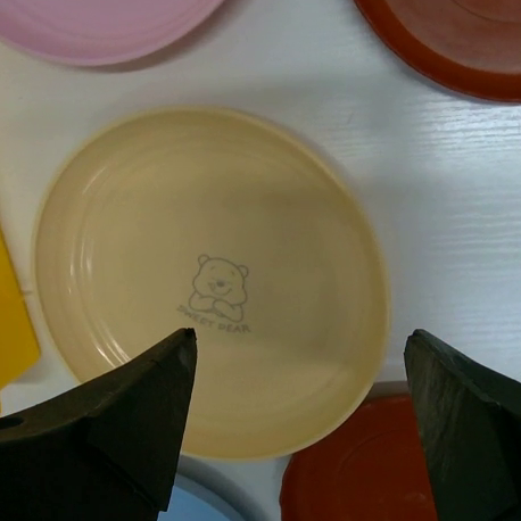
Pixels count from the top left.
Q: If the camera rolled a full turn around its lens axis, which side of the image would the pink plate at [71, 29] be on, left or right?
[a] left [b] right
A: a
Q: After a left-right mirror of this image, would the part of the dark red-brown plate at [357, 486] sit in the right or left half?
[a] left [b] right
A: a
